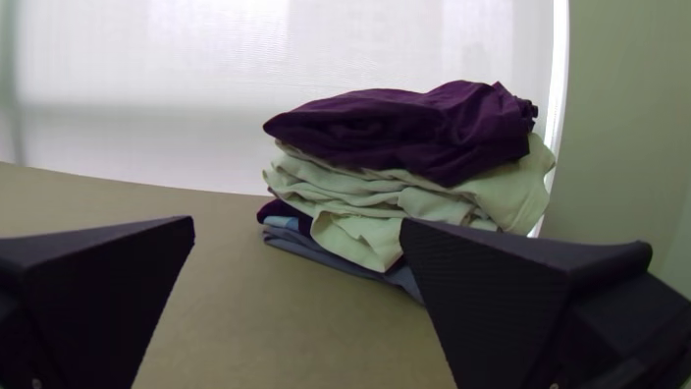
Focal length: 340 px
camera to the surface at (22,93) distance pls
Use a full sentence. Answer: The distance between the lens and the surface at (22,93) is 51.9 cm.
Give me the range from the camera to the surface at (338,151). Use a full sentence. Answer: The surface at (338,151) is at a depth of 34.7 cm.
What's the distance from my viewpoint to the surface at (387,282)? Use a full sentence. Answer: The distance between the lens and the surface at (387,282) is 35.9 cm.
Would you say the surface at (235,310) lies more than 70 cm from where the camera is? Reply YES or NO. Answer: NO
